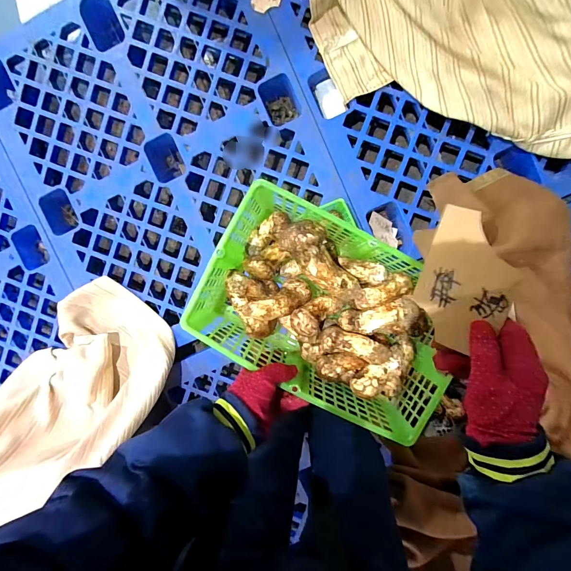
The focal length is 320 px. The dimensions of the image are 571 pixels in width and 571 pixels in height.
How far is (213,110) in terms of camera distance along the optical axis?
43.67 inches

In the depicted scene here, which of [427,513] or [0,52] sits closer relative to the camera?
[427,513]

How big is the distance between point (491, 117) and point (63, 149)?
1.31 metres

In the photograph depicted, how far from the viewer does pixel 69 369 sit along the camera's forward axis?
106.0 cm

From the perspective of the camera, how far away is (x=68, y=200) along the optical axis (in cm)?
110.5

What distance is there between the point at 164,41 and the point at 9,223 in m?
0.82

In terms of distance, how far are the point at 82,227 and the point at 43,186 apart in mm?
199

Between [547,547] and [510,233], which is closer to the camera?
[547,547]

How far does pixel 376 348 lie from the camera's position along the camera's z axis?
42.3cm

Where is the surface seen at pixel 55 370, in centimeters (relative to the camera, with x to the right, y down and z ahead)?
(-72.9, 27.0, 105.7)

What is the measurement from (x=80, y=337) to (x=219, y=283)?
88.6 cm

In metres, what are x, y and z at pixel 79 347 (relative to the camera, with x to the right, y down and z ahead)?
(-0.674, 0.204, 1.086)

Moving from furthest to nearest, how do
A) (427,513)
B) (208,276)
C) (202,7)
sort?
1. (202,7)
2. (427,513)
3. (208,276)

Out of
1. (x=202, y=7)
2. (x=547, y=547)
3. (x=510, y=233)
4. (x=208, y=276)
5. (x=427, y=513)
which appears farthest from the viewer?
(x=202, y=7)

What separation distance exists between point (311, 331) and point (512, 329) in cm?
22.8

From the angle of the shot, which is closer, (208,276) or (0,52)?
(208,276)

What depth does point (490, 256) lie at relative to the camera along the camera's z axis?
0.29 meters

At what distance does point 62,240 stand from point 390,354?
1140 mm

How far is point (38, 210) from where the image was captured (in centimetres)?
112.7

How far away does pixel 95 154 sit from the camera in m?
1.07

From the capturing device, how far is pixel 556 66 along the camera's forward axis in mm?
749

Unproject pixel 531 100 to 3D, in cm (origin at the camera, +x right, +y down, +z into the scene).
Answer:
(64.1, -48.2, 80.7)

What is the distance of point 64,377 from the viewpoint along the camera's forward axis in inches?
41.63
